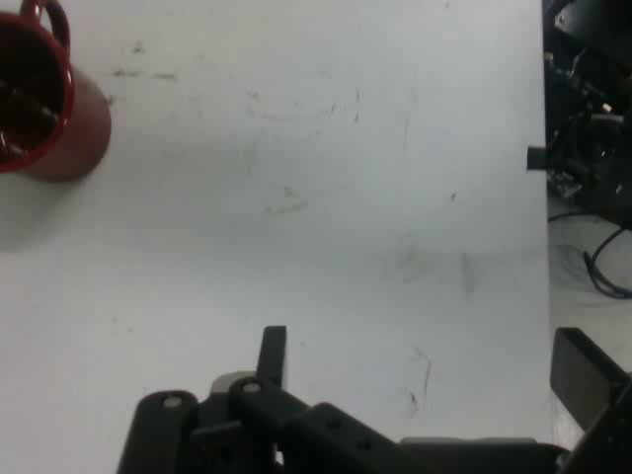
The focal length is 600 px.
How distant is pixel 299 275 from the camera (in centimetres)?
45.7

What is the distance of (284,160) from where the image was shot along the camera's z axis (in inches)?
18.14

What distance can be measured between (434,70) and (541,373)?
0.25 meters

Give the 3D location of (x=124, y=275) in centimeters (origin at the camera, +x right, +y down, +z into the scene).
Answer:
(-14.5, 2.9, 45.6)

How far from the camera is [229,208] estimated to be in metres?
0.46

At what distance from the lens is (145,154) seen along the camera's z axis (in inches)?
18.09

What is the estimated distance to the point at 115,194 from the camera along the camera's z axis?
0.46 meters

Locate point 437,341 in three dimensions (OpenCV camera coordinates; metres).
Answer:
(0.093, 0.080, 0.457)

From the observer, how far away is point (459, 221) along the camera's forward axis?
0.46 meters

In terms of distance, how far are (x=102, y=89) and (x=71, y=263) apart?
13.5 cm

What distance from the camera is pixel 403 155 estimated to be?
1.515ft

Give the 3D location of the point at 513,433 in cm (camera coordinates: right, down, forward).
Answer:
(14.9, 14.8, 45.4)

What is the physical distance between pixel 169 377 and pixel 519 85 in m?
0.35

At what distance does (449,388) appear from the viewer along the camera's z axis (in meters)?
0.46

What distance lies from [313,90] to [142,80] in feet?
0.43

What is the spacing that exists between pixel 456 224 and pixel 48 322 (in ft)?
1.04

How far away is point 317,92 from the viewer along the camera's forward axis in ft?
1.52

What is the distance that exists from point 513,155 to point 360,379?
20.8 cm
